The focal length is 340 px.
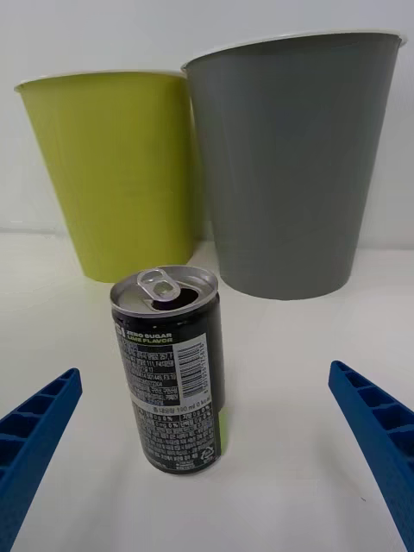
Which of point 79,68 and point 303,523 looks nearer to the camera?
point 303,523

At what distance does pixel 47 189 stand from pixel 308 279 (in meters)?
0.51

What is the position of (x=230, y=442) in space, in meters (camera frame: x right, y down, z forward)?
(0.016, 0.097, 0.200)

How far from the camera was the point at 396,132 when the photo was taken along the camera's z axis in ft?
1.34

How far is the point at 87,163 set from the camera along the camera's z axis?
0.36m

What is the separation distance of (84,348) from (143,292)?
17.3cm

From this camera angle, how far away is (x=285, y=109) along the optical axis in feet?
0.88

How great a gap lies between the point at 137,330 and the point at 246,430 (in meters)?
0.11

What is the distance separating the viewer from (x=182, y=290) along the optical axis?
161 mm

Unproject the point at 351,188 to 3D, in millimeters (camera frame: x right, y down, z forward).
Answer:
(137, -84, 312)

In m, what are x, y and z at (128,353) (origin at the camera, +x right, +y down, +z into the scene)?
(-0.034, 0.034, 0.153)

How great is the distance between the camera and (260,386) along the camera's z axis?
9.50 inches

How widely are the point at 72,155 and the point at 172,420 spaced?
11.85 inches

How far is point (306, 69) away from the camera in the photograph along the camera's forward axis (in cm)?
25.1

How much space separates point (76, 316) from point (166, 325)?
246 mm

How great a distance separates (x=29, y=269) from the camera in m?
0.50

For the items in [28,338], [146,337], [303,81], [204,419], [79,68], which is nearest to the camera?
[146,337]

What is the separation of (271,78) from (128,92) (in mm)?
144

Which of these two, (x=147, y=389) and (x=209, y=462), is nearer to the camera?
(x=147, y=389)

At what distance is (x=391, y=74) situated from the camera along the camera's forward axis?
0.29 meters

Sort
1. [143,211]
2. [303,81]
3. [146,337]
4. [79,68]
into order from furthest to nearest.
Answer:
[79,68] > [143,211] > [303,81] > [146,337]

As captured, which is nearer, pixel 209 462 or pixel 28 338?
pixel 209 462

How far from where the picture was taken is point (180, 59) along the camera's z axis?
17.91 inches
